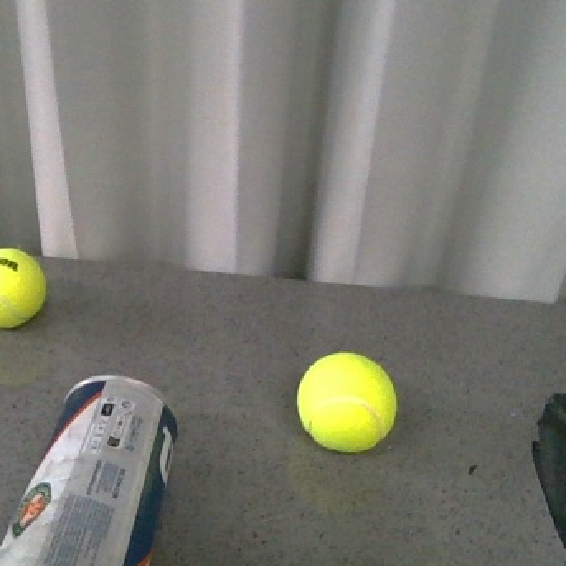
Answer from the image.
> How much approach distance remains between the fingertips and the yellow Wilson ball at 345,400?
Around 249 millimeters.
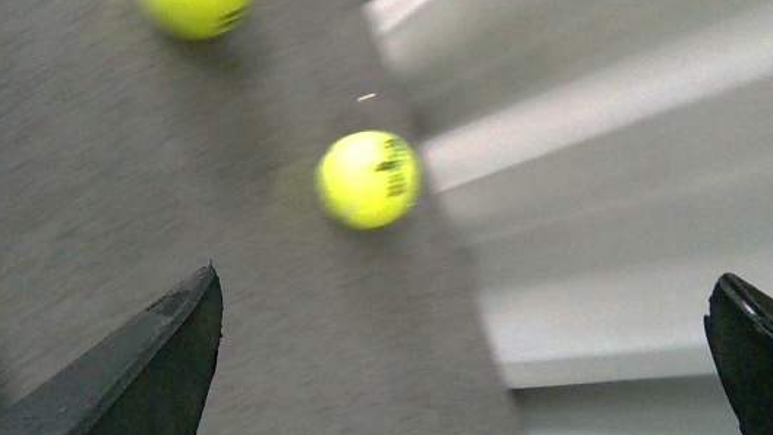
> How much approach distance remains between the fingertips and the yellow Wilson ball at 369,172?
Around 276 millimeters.
